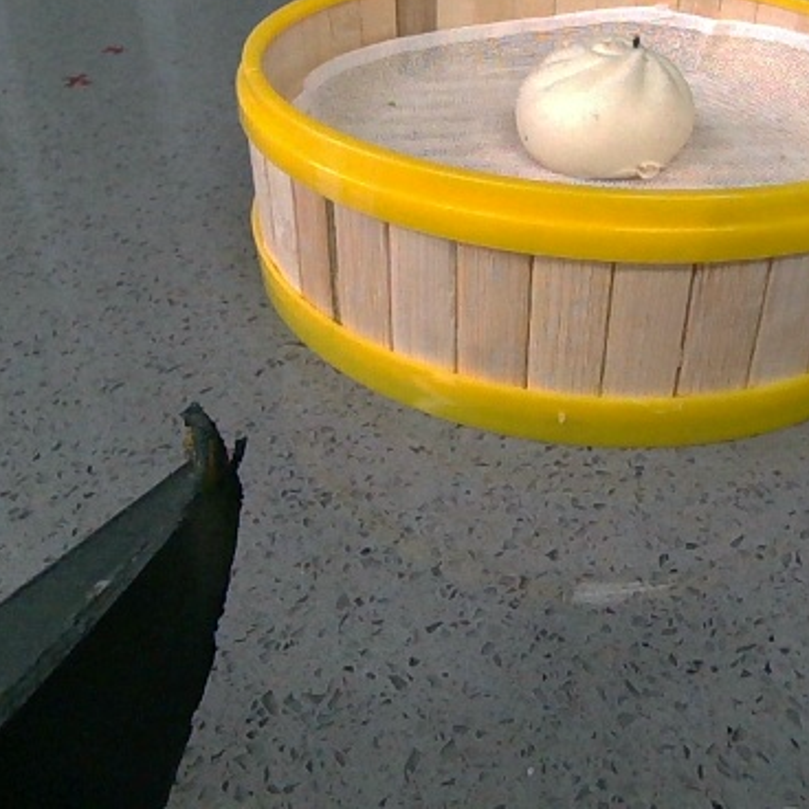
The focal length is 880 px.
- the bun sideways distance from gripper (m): right by 0.019
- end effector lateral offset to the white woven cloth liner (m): left by 0.049
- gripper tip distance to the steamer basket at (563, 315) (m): 0.094
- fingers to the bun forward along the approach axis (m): 0.187
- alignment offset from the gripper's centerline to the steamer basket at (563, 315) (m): right by 0.001, down by 0.031
